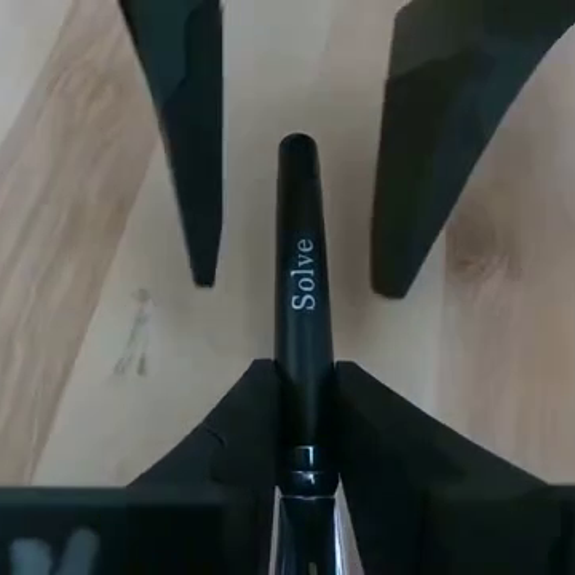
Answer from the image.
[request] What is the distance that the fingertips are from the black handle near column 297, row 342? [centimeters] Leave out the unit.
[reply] 1.2
